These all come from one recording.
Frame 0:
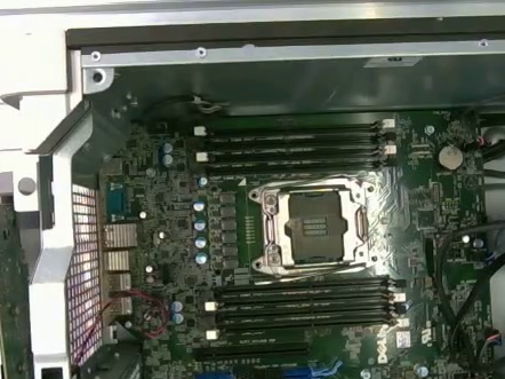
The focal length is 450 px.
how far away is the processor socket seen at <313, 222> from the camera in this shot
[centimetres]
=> Roughly 36.0 centimeters.
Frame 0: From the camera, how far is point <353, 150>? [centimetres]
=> Roughly 36.7 centimeters.
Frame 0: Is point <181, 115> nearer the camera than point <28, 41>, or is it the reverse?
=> Point <28, 41>.
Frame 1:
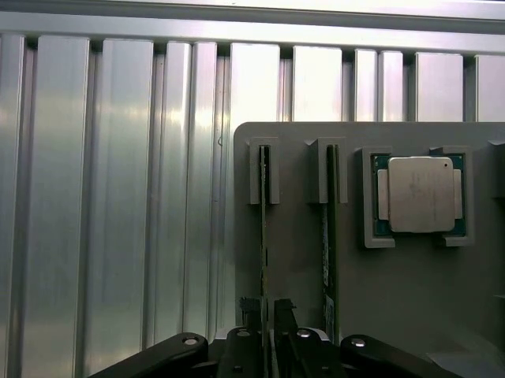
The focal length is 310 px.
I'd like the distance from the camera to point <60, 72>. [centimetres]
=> Roughly 19.0 centimeters.
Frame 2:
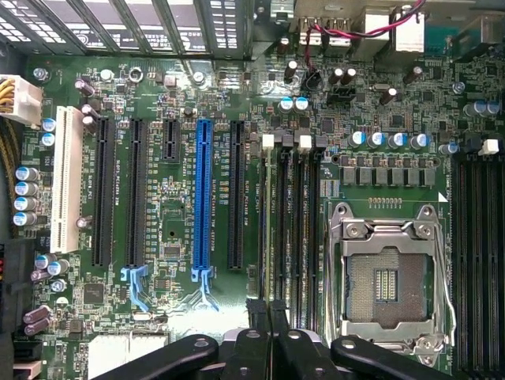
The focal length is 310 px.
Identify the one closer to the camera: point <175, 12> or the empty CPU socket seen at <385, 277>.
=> Point <175, 12>.
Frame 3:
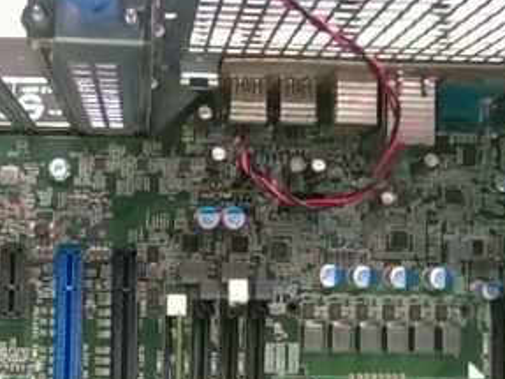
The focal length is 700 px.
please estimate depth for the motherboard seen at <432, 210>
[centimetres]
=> Roughly 27.6 centimeters.
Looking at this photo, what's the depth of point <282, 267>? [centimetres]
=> Roughly 26.4 centimeters.
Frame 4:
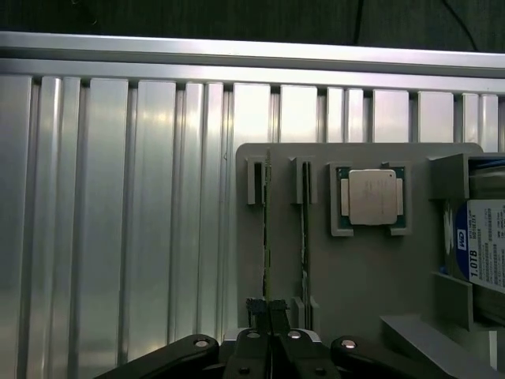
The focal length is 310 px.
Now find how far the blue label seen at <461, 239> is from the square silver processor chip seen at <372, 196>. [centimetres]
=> Roughly 7.2 centimeters.
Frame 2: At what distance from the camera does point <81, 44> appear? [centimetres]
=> Roughly 18.6 centimeters.
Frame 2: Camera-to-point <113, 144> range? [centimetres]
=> Roughly 19.4 centimeters.
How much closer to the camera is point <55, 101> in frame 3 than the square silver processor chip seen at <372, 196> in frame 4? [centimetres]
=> 3.3 centimeters.
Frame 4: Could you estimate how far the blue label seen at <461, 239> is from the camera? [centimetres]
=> Roughly 22.8 centimeters.
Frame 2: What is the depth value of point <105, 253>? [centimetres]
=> Roughly 18.9 centimeters.
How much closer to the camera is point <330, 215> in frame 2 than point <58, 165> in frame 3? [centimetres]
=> 5.8 centimeters.
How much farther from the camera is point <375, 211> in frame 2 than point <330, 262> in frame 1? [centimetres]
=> 2.9 centimeters.
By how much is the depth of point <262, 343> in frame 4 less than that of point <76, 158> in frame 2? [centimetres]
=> 8.6 centimeters.
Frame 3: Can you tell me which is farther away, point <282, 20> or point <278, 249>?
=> Point <278, 249>.
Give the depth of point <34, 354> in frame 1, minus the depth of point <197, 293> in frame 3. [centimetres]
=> -7.1 centimeters.
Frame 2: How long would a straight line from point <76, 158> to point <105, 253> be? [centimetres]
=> Roughly 6.0 centimeters.
